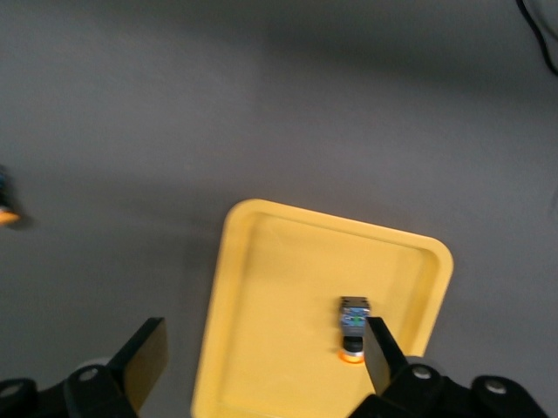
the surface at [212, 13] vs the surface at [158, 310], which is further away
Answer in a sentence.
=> From the camera's viewpoint, the farther of the surface at [212, 13] and the surface at [158, 310] is the surface at [158, 310].
